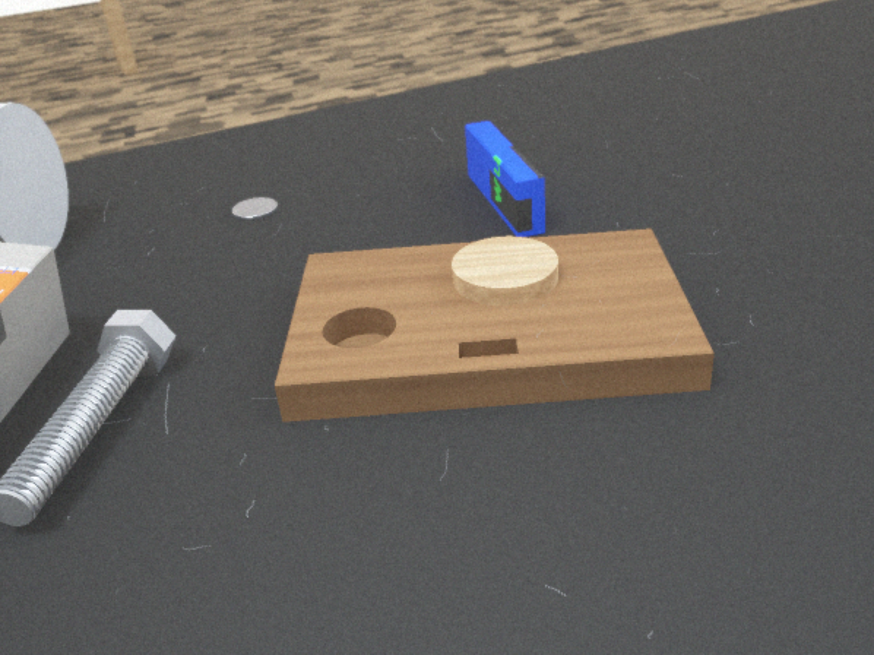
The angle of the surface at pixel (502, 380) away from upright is 0 deg.
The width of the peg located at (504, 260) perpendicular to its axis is 1.3 inches.
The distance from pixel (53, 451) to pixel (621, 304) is 6.2 inches.
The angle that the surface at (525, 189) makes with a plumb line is 1 deg.
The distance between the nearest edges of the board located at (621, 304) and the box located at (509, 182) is 0.9 inches.
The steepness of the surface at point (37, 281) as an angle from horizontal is 81 deg.
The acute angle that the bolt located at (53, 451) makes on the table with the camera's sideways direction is 82 deg.
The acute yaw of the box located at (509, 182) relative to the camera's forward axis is 12 deg.
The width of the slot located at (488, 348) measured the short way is 0.3 inches.
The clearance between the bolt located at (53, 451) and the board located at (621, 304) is 1.4 inches.
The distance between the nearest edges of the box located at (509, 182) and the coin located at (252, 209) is 3.3 inches.
